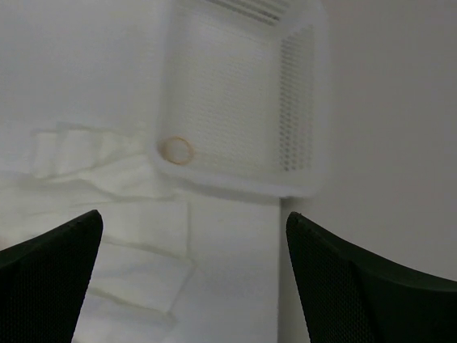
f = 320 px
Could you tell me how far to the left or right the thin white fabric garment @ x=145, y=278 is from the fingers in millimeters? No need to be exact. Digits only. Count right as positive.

-75

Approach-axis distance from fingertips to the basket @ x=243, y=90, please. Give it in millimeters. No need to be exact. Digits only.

394

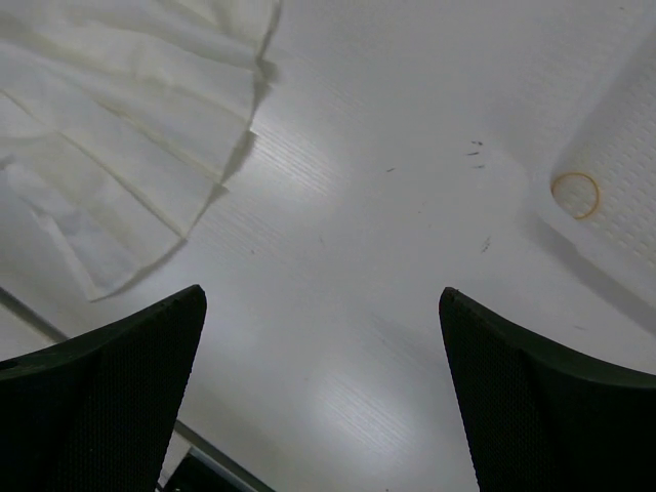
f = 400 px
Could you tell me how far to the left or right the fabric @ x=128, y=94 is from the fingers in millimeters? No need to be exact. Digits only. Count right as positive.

-215

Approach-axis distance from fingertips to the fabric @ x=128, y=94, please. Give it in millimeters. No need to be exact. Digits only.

305

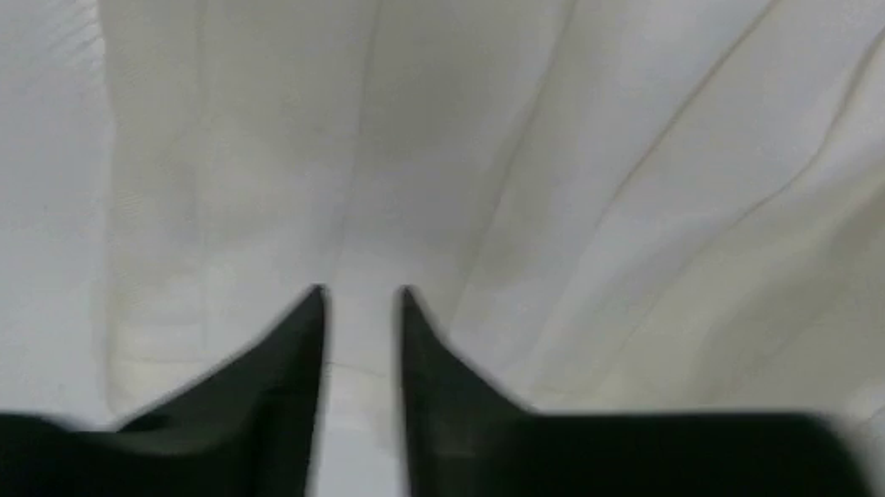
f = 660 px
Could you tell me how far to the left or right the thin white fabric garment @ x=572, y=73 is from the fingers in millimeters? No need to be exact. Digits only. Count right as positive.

+55

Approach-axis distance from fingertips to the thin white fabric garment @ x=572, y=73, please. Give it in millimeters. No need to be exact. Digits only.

62

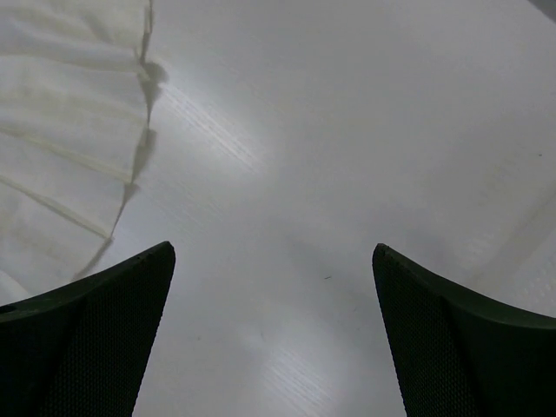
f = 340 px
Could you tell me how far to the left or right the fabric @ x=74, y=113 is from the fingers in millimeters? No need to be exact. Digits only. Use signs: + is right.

-227

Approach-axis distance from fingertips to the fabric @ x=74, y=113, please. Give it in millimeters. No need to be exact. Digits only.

232

